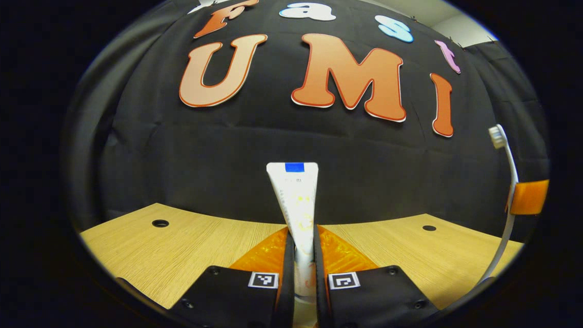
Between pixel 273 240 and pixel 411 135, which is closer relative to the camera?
pixel 273 240

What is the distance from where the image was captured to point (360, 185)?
0.453 meters

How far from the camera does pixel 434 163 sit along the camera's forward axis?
1.439 ft

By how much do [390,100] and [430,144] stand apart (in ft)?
0.801

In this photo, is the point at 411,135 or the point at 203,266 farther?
the point at 411,135

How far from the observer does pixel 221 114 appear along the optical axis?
1.371 feet

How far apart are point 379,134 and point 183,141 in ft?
1.957

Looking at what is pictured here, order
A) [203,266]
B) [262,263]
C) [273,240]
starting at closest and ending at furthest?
[262,263] < [273,240] < [203,266]

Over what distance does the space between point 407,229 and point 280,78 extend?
0.676 meters

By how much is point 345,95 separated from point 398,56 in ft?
1.114

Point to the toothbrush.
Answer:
(511, 163)

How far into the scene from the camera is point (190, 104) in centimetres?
41.1

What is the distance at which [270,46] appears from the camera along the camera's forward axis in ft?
1.263

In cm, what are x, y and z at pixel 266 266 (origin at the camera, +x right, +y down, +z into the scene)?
(-1.6, 6.8, 7.8)

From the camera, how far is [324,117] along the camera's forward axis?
1.377 ft

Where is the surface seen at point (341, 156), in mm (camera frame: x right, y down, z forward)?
(137, -23, 436)

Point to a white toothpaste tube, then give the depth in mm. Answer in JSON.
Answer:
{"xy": [297, 202], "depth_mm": 122}

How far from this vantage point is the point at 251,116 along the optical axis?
41.8 centimetres

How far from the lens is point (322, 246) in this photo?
0.104 meters
